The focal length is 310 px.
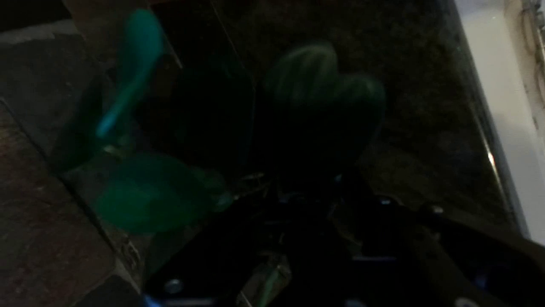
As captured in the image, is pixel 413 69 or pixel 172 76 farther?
pixel 172 76

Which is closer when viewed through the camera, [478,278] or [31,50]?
[478,278]

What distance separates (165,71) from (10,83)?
8.0 centimetres

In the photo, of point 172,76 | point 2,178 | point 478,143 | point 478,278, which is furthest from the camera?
point 172,76

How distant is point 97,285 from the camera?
16.0cm

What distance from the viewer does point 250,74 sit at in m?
0.242

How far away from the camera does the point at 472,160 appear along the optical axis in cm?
17.7

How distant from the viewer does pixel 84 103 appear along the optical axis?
0.169 m

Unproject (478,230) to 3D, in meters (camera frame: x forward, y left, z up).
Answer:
(0.106, -0.069, -0.026)

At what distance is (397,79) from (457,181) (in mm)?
72

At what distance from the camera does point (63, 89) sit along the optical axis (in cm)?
16.4

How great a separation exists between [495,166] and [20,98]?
248 mm

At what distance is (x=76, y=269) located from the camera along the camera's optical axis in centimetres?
15.4

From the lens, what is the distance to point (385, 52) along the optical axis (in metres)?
0.175

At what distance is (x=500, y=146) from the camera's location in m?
0.176

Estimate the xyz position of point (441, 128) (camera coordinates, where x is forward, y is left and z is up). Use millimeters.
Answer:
(178, -95, 15)

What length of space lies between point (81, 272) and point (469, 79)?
221mm

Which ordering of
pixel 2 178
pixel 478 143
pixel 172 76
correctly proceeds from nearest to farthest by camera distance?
1. pixel 2 178
2. pixel 478 143
3. pixel 172 76

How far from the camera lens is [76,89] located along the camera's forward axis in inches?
6.60

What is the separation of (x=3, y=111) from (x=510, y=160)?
0.266 metres

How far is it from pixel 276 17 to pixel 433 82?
10.5 cm

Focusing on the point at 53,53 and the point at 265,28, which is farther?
the point at 265,28

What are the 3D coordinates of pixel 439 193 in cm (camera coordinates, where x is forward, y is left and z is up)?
(19.7, -10.4, -2.5)
